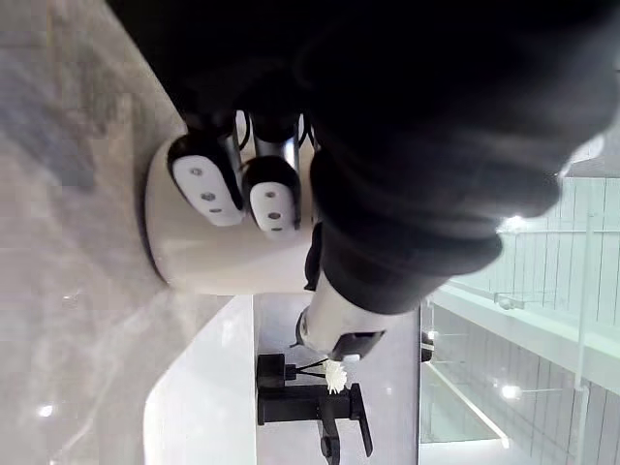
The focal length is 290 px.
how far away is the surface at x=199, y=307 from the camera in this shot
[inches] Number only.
8.3
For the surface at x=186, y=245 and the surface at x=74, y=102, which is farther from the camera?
surface at x=186, y=245
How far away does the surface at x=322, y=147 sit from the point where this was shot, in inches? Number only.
2.5
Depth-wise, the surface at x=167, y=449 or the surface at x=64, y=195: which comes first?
surface at x=64, y=195
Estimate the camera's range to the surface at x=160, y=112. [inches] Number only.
5.8
